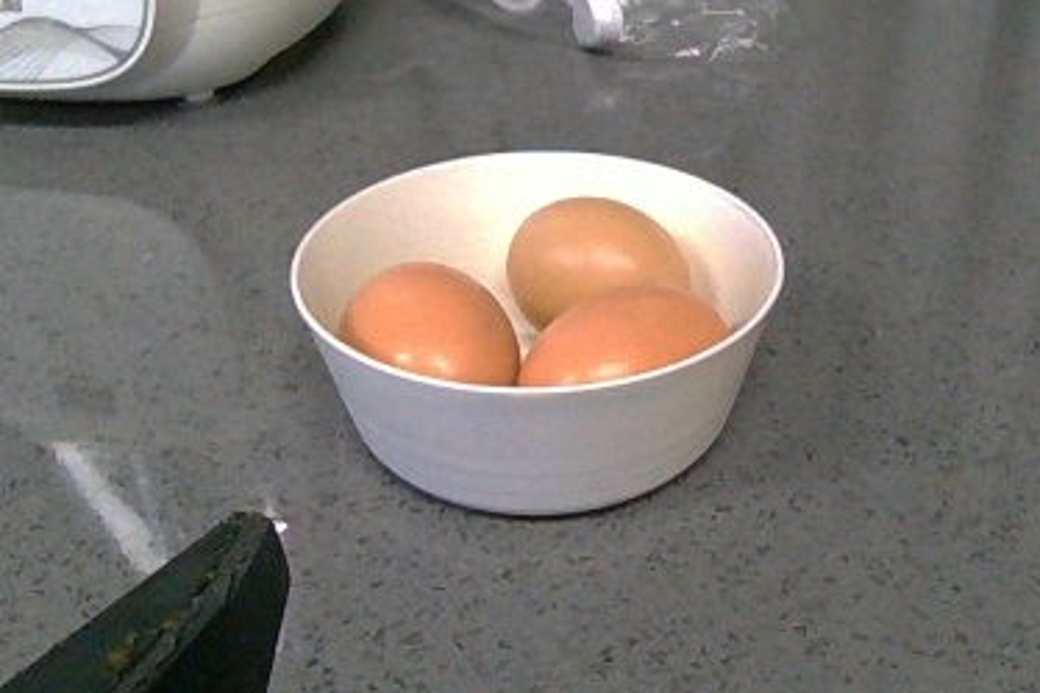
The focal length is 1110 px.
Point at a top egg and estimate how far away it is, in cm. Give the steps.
Pixel: (588, 246)
Edge pixels: (508, 275), (669, 232)
Apparent span = √((669 - 508)² + (275 - 232)²) = 167 px
Real span ≈ 4.4 cm
Distance = focal length · real span / apparent span = 1110 · 4.4 / 167 = 29.2 cm
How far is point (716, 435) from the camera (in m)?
0.27
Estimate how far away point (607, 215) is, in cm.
29.3
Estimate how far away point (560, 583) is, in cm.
23.8
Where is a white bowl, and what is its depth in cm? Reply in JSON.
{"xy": [582, 446], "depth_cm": 23.3}
